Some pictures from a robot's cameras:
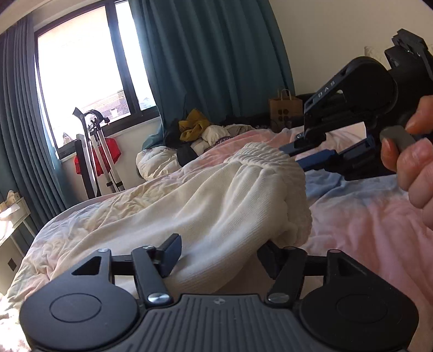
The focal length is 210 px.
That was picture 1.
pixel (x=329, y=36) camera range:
1.27 meters
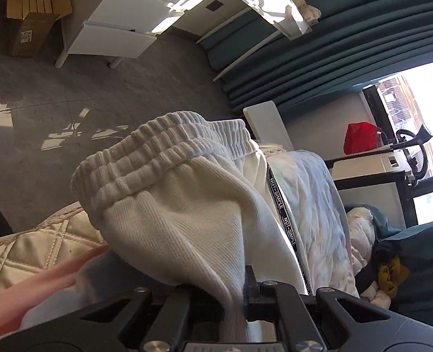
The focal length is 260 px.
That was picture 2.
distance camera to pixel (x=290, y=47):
1.62 meters
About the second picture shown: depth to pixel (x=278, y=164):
0.51 meters
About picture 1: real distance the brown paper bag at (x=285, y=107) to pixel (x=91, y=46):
1.87 meters
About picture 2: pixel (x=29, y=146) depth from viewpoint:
0.74 meters
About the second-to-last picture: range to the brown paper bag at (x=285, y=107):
1.62 meters
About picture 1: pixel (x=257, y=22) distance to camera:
1.61 meters
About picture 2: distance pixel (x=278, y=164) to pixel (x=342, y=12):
1.57 meters
